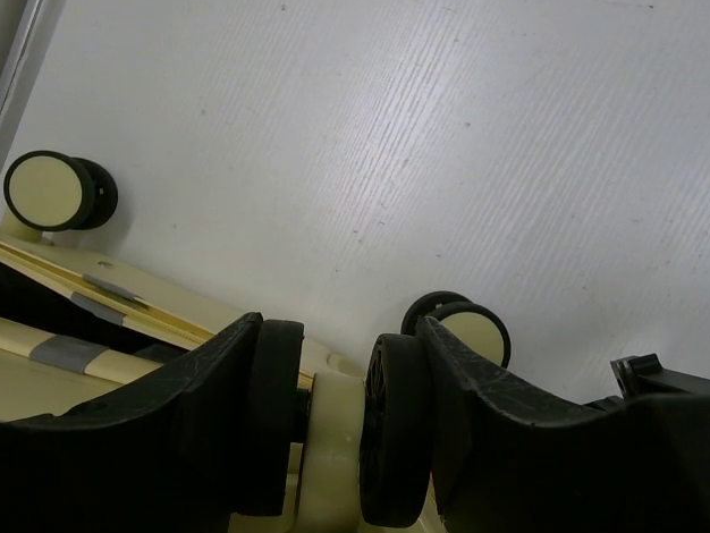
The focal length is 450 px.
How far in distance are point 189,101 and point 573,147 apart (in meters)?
0.266

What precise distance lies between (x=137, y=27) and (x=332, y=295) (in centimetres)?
24.8

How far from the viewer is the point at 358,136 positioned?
30.2cm

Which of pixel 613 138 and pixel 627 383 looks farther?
pixel 613 138

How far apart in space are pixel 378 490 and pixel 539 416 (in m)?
0.053

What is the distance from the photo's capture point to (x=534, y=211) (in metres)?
0.282

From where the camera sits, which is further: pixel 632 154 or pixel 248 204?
pixel 248 204

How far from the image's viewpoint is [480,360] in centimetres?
10.0

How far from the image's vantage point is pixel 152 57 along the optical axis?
13.01 inches

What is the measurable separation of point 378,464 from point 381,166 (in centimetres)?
22.8

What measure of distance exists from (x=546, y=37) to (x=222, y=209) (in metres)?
0.243

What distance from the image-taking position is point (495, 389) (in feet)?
0.270

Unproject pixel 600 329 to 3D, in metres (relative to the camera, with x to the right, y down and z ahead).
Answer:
(0.154, 0.040, 0.276)

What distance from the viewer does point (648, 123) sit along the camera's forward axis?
268 mm

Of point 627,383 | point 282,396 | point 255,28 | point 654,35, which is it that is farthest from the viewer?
point 255,28

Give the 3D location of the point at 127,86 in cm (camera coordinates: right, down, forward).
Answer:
(-17.2, -13.5, 33.5)

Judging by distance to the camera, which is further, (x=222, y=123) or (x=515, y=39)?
(x=222, y=123)

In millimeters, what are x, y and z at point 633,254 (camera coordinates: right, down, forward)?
(172, -7, 271)

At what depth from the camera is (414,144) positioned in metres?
0.295

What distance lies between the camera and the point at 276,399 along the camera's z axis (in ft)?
0.331

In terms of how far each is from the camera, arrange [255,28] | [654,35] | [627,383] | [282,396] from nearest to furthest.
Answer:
[282,396], [627,383], [654,35], [255,28]

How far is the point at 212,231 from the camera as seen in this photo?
0.325m

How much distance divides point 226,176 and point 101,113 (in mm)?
115
